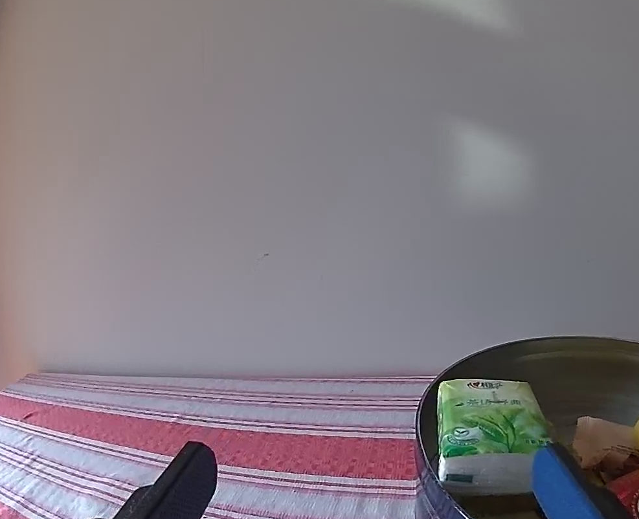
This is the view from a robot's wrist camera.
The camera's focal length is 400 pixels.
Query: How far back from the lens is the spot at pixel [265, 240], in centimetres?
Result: 42 cm.
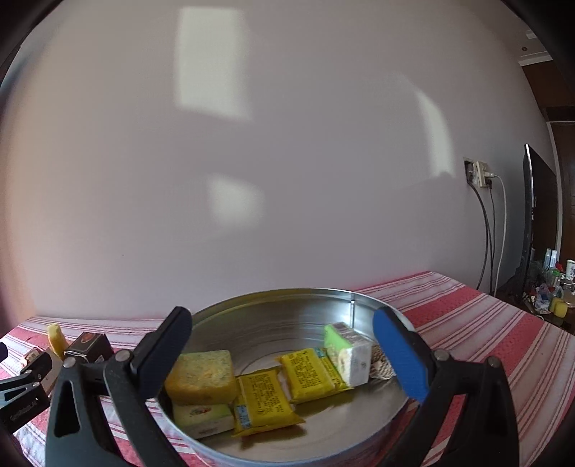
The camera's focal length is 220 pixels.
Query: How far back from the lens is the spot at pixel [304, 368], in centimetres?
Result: 20 cm.
